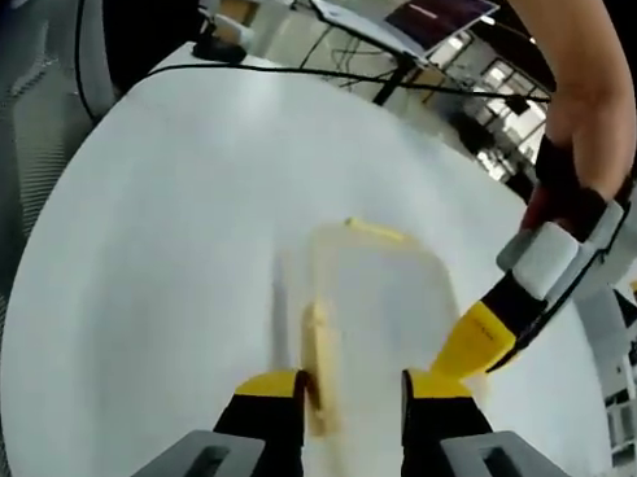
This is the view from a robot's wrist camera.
<question>the depth at the spot at <334, 187> in mm?</question>
<answer>The spot at <334, 187> sits about 303 millimeters away.</answer>
<question>Tell me if the spot at <245, 303> is beyond 270 millimeters from the camera. Yes or no?</question>
<answer>No</answer>
<question>Farther one, the spot at <152, 416> or the spot at <273, 366>?</question>
<answer>The spot at <273, 366> sits farther back.</answer>
<question>From this vantage point, how far off is the spot at <226, 288> in mm?</question>
<answer>The camera is 182 millimeters from the spot at <226, 288>.</answer>
<question>Give the depth of the spot at <395, 271> relative to the camera. Use mm.</question>
<answer>It's 266 millimeters away.</answer>
<question>Please report the distance between the lens and the spot at <330, 16>. Use mm.</question>
<answer>It's 418 millimeters away.</answer>
